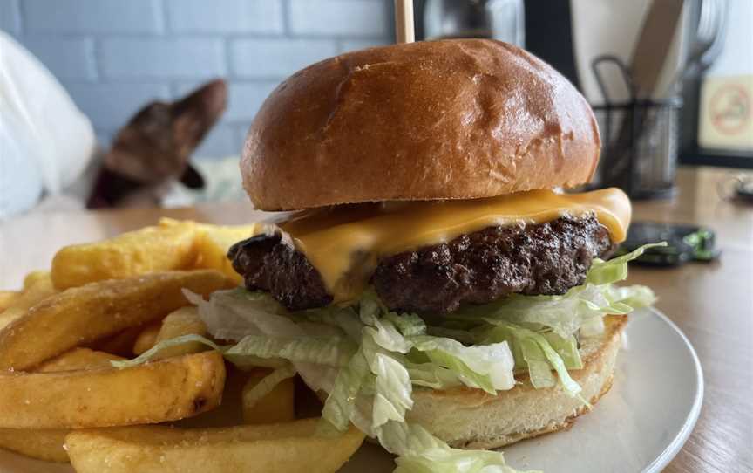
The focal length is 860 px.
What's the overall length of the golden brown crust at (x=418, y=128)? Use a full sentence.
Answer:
The longest measurement of the golden brown crust at (x=418, y=128) is around 10.5 centimeters.
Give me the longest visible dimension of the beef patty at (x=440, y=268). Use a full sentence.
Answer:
From one end to the other, the beef patty at (x=440, y=268) is roughly 11.2 centimeters.
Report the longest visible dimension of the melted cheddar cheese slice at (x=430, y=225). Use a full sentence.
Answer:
The actual length of the melted cheddar cheese slice at (x=430, y=225) is close to 10.3 centimeters.
